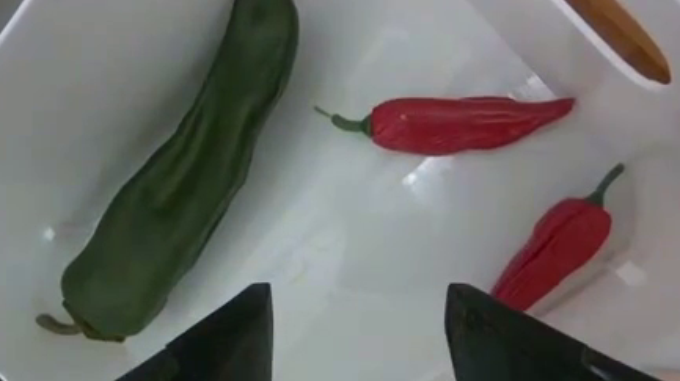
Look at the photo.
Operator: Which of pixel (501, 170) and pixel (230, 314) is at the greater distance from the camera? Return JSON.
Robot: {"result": "pixel (501, 170)"}
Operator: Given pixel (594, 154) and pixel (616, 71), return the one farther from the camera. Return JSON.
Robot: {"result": "pixel (594, 154)"}
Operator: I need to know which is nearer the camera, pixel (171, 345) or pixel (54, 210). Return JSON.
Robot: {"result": "pixel (171, 345)"}
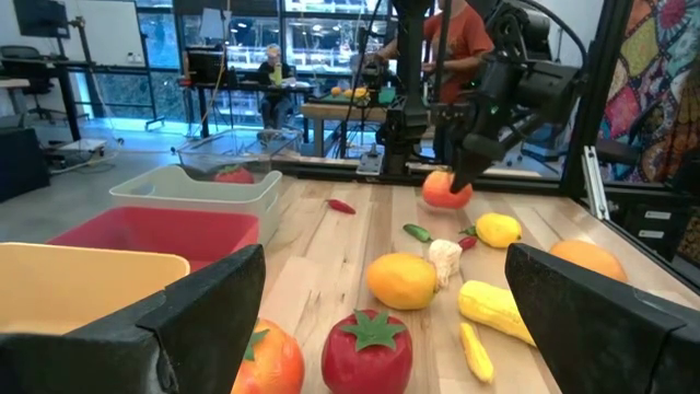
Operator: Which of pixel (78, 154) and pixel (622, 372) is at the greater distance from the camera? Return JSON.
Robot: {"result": "pixel (78, 154)"}
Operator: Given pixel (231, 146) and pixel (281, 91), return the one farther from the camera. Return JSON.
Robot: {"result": "pixel (281, 91)"}
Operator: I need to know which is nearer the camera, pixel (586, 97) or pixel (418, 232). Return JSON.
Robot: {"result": "pixel (418, 232)"}
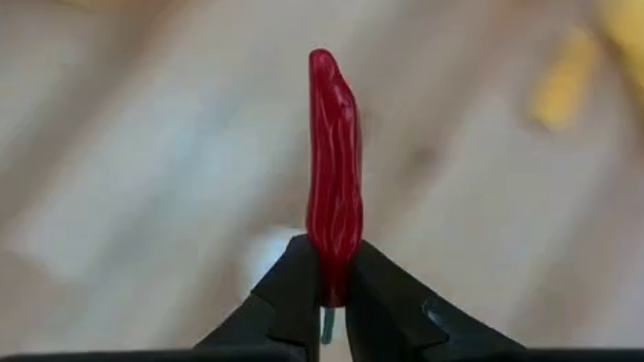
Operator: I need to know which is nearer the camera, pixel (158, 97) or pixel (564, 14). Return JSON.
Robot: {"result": "pixel (158, 97)"}
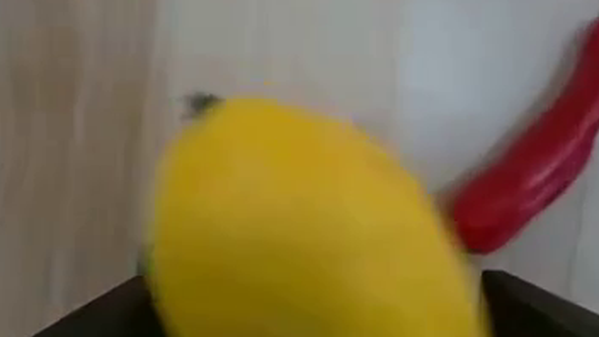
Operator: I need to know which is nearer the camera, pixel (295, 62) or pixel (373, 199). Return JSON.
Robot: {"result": "pixel (373, 199)"}
